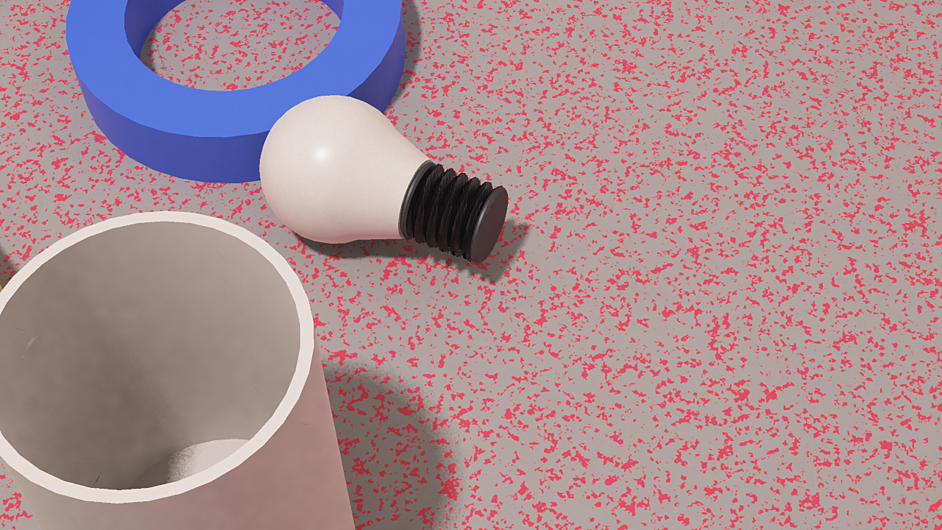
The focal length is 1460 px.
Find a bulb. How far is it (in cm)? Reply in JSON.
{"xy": [372, 182], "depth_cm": 44.3}
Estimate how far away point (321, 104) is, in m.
0.451
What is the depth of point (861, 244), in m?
0.472
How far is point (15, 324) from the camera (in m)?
0.338
